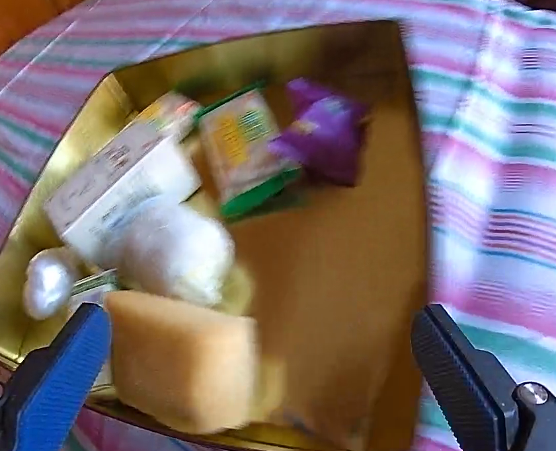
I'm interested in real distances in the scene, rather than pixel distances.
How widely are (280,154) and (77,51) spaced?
1.518 ft

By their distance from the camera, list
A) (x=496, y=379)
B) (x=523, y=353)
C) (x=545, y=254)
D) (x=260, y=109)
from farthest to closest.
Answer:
(x=260, y=109) → (x=545, y=254) → (x=523, y=353) → (x=496, y=379)

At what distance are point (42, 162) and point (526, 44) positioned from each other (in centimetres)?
50.3

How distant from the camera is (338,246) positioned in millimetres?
241

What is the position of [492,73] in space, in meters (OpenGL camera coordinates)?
(0.178, 0.120, -0.284)

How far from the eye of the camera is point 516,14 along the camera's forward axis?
0.316 m

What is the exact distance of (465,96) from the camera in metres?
0.273

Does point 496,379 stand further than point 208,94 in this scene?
No

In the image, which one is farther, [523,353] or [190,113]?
[190,113]

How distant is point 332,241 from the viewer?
0.801 feet

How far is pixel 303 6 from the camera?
15.82 inches

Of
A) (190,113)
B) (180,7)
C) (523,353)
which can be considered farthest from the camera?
(180,7)

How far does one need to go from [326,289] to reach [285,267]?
0.097ft

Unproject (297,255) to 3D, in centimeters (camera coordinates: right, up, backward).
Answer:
(1.2, -1.8, -24.6)

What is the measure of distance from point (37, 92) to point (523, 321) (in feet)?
2.040

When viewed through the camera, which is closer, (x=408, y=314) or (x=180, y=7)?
(x=408, y=314)

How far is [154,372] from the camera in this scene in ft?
0.545

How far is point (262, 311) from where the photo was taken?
23.2 cm

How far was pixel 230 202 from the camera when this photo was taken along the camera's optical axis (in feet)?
0.874

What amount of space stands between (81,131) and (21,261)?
128mm

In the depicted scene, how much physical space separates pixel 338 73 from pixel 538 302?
0.758 ft

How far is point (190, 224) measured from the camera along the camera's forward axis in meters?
0.217

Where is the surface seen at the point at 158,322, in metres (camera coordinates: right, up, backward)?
(-0.051, -0.043, -0.168)
